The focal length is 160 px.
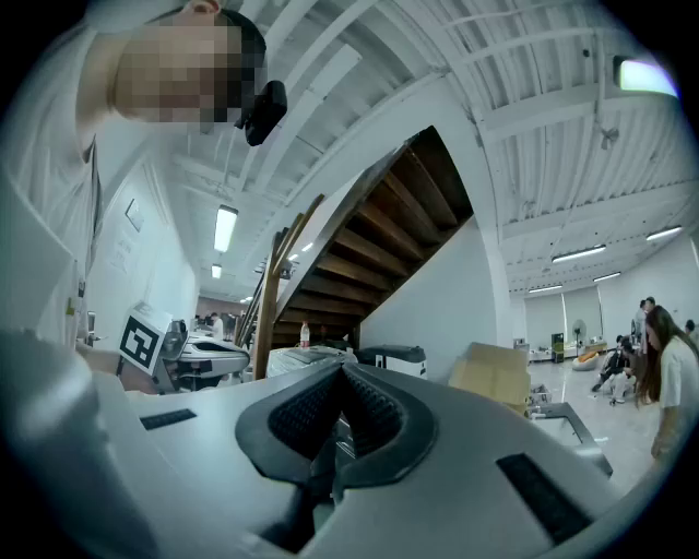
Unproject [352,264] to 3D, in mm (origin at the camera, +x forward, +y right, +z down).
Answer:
(1611, 51, -147)

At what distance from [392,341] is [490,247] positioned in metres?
1.670

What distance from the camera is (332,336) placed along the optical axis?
7.904ft

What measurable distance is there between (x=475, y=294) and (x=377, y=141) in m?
1.640

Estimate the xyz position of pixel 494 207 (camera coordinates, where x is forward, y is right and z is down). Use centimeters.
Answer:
(123.9, 146.2, -71.4)

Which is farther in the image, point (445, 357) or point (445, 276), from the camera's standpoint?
point (445, 276)

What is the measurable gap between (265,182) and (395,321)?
201.6 cm

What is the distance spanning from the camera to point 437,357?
5.123ft

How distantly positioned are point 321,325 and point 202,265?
359.3 centimetres

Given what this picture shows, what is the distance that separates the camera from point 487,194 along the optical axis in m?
1.109

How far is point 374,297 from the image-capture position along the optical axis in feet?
6.972

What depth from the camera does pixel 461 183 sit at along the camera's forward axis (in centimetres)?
123.1

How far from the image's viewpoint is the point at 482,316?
1368 mm

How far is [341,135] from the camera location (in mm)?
979

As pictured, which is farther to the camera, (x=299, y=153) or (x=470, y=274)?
(x=470, y=274)

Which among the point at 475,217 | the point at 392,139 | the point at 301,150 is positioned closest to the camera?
the point at 392,139

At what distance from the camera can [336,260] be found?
4.850 feet

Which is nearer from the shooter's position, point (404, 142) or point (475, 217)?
point (404, 142)

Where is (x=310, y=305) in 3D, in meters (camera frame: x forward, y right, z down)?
(1.748, -0.393, 0.276)

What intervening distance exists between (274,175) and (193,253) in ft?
8.576

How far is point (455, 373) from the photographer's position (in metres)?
0.964

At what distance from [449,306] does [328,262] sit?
4.452ft

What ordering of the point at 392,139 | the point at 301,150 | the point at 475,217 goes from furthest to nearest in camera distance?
the point at 475,217 → the point at 301,150 → the point at 392,139
